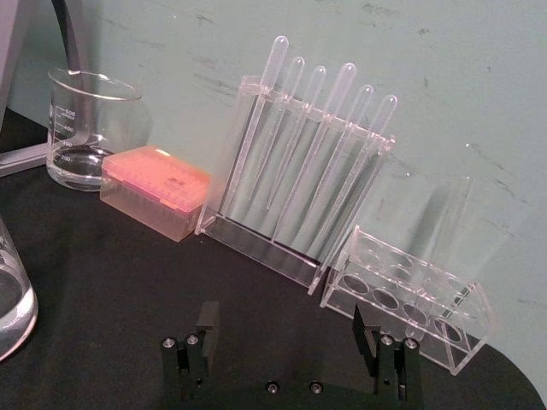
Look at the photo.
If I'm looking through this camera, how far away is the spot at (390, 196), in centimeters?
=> 38.6 cm
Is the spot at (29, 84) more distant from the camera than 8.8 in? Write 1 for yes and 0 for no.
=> 1
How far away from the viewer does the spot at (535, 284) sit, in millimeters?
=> 370 mm
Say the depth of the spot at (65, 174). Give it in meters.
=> 0.380 m
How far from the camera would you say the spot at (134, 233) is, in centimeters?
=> 36.2 cm
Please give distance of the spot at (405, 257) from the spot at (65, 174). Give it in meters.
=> 0.407 m
